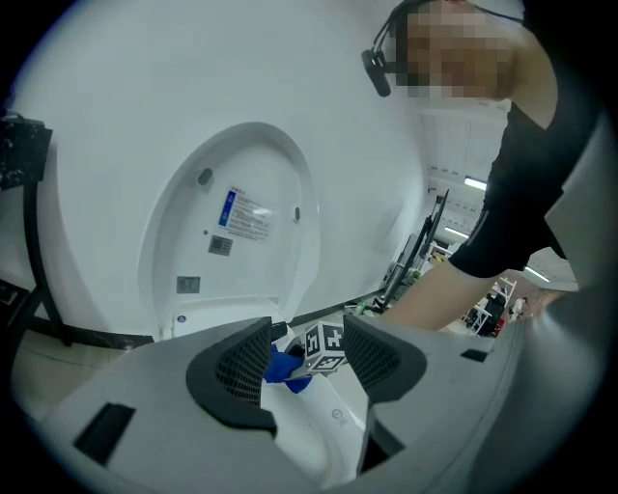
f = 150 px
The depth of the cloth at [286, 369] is twelve inches.
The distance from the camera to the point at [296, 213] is eighteen inches.
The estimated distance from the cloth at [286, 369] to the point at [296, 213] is seventeen inches.
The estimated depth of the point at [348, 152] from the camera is twenty-two inches.
